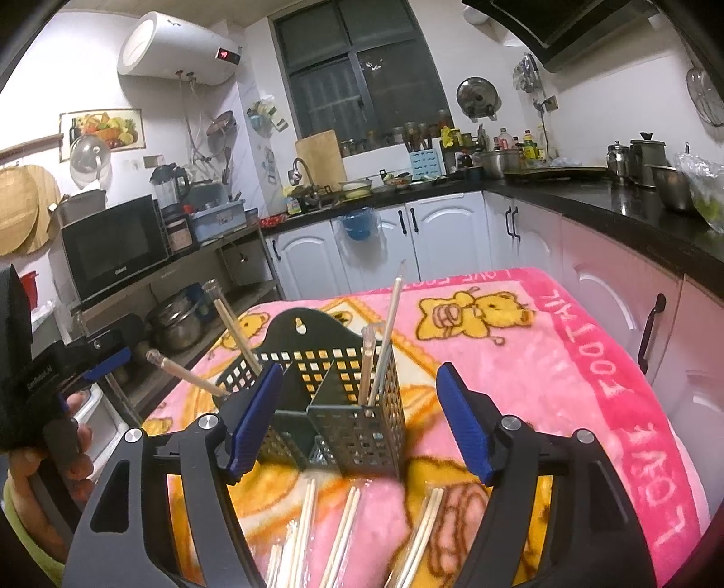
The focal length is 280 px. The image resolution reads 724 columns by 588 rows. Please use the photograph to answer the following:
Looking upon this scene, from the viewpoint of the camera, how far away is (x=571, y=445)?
0.060 m

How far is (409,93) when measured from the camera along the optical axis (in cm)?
160.2

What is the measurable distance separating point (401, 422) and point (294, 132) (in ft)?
7.006

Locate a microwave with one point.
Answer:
(113, 249)

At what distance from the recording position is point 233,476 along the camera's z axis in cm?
6.1

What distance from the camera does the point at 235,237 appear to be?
1315 millimetres

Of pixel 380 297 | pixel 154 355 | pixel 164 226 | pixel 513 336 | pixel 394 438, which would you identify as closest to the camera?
pixel 154 355

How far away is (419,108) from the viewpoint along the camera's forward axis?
1626 millimetres

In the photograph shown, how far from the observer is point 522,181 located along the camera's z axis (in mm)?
780

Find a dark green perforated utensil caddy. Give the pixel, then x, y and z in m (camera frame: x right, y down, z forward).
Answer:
(331, 407), at (-0.022, 0.086, 0.204)

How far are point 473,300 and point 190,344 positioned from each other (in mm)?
1069

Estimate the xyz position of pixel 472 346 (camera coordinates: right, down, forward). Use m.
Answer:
(0.169, 0.073, 0.388)

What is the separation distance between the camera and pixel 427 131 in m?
1.636

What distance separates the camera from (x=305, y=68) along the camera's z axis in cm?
167.1

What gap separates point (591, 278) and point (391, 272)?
1.163 metres

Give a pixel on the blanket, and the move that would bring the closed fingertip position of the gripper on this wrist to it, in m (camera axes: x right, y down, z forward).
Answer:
(588, 362), offset (0.304, 0.050, 0.138)

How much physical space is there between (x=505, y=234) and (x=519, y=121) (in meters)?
1.100

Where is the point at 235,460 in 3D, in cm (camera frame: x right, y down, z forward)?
(-3.6, 4.7, 6.5)

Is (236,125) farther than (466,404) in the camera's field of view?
Yes

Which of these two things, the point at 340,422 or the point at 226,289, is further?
the point at 226,289
